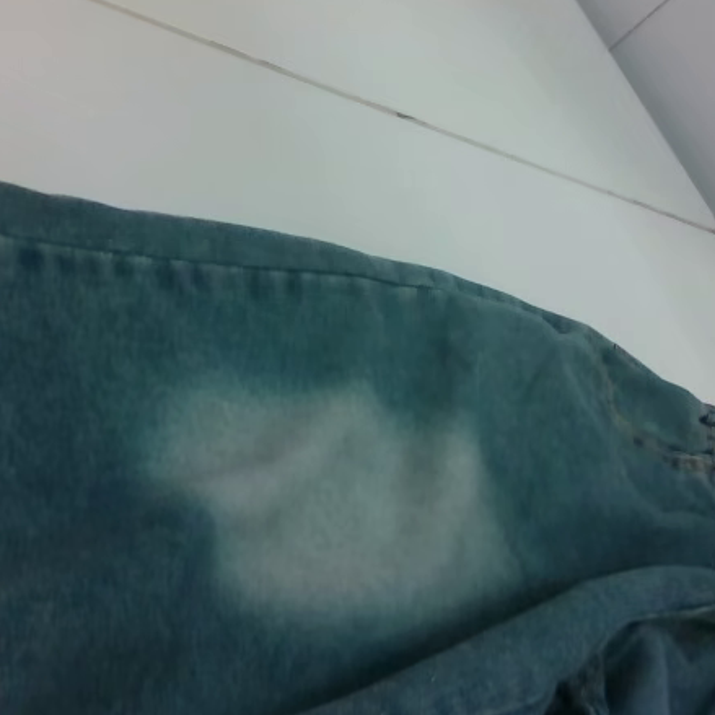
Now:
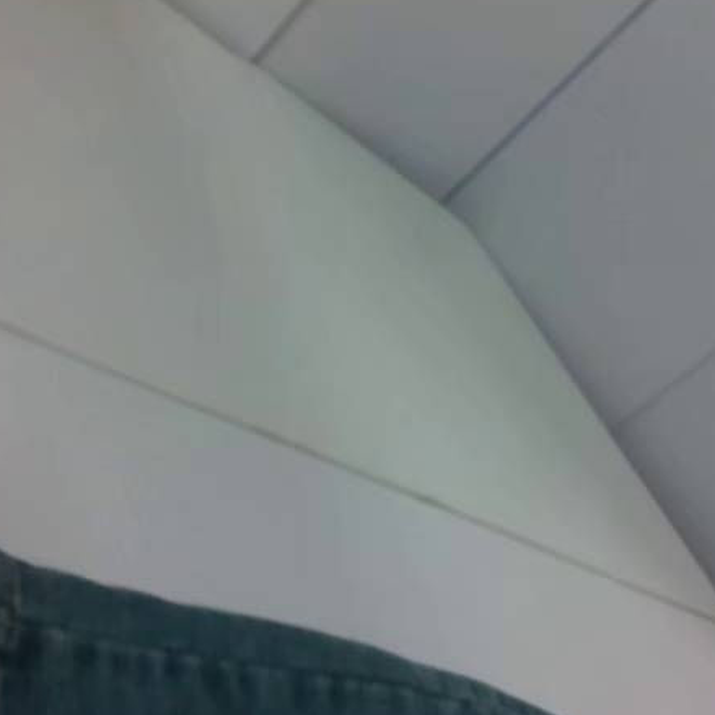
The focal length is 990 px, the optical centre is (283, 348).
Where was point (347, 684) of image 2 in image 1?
[304, 277]
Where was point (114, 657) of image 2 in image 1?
[60, 259]
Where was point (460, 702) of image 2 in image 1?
[417, 288]
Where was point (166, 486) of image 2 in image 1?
[104, 97]
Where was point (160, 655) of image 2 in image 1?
[108, 257]
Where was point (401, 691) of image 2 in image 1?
[358, 281]
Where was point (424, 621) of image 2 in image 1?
[386, 220]
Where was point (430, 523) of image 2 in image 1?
[395, 127]
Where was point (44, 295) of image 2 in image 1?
out of view
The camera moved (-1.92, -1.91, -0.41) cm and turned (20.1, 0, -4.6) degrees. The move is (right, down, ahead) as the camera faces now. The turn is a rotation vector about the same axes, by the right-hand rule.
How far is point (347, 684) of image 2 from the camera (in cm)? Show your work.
Same point in image 1: (304, 277)
Lens distortion: small
Corrected for the turn = (304, 277) rotated by (-20.1, 0, 4.6) degrees = (296, 633)
Shift in x = 296 - 347 = -51 px
Pixels from centre = 296 - 283 = 13 px
Depth = (focal length * move right - pixels from centre * move ahead) / shift = (990 * (-1.92) - 13 * (-0.41)) / (-51) = (-1900.8 - (-5.33)) / (-51) = -1895.47 / (-51) = 37.2 cm
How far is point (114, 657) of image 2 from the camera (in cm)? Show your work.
Same point in image 1: (60, 259)
Lens distortion: small
Corrected for the turn = (60, 259) rotated by (-20.1, 0, 4.6) degrees = (48, 594)
Shift in x = 48 - 114 = -66 px
Pixels from centre = 48 - 283 = -235 px
Depth = (focal length * move right - pixels from centre * move ahead) / shift = (990 * (-1.92) - (-235) * (-0.41)) / (-66) = (-1900.8 - 96.35) / (-66) = -1997.15 / (-66) = 30.3 cm
